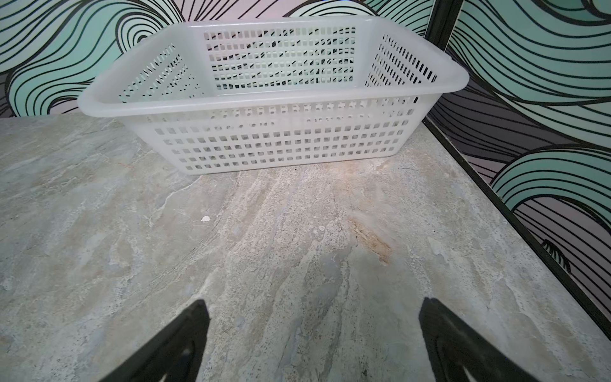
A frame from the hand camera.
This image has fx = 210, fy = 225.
[INFO] straight-line distance the gray stone table at 82,198 to the white plastic basket at 274,99: 24.6 cm.
[INFO] the white plastic basket at 274,99 breadth: 32.8 cm.
[INFO] the white plastic basket at 274,99 or the gray stone table at 82,198 in front: The white plastic basket.
